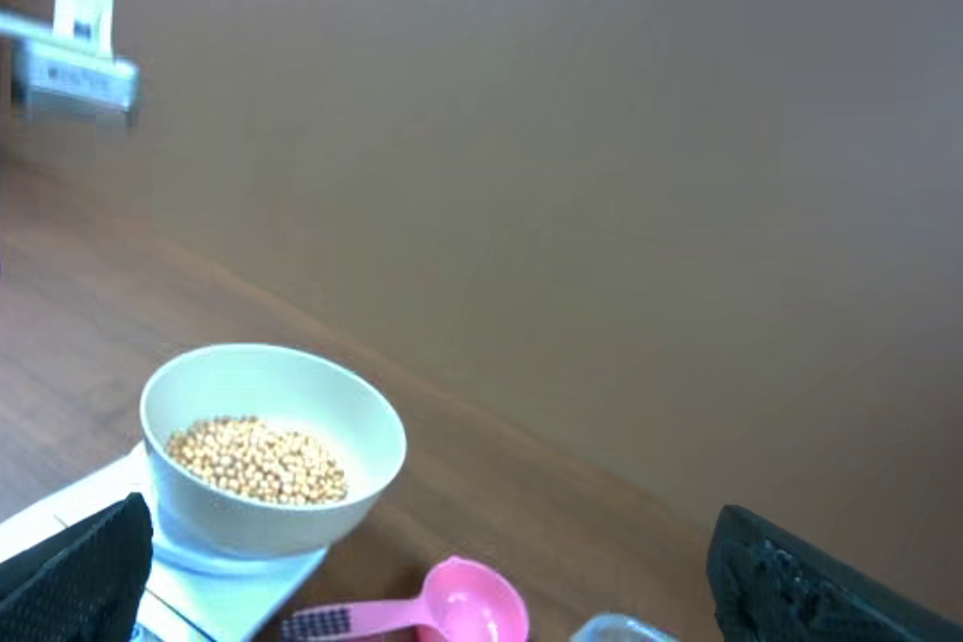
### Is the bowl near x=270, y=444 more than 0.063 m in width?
yes

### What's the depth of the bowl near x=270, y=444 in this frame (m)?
0.40

